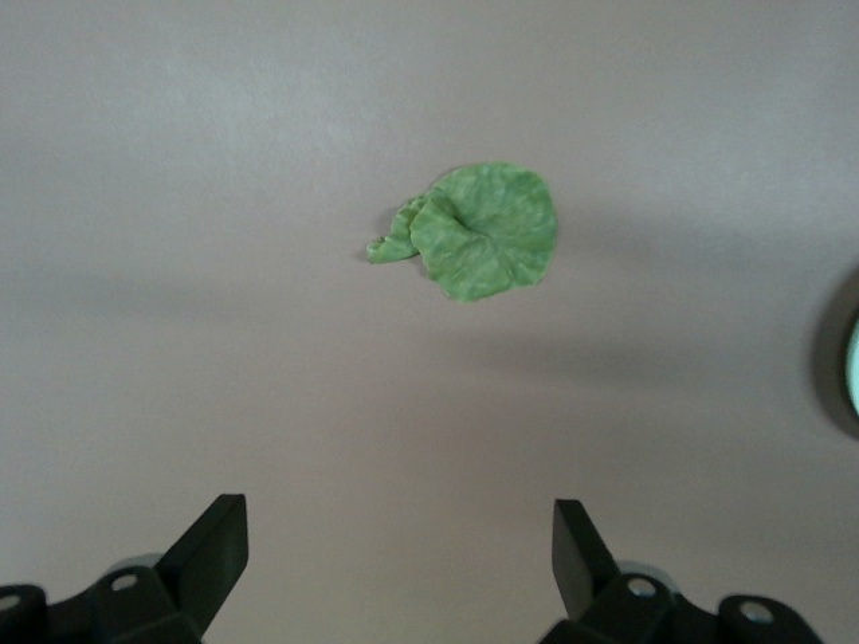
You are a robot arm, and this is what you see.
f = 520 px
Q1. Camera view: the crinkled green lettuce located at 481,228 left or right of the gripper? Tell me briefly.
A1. To reach the crinkled green lettuce located at 481,228, the hand has to go right.

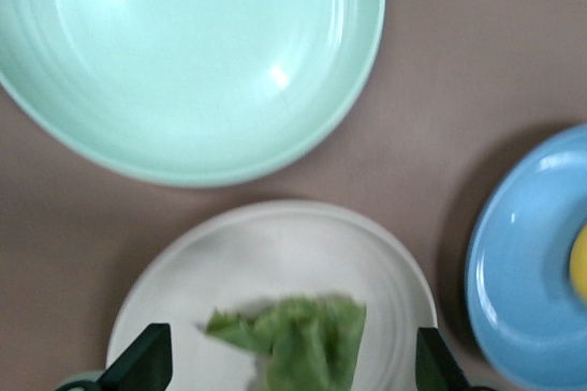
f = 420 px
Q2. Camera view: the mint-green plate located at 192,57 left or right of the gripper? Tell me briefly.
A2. To reach the mint-green plate located at 192,57, the hand has to go left.

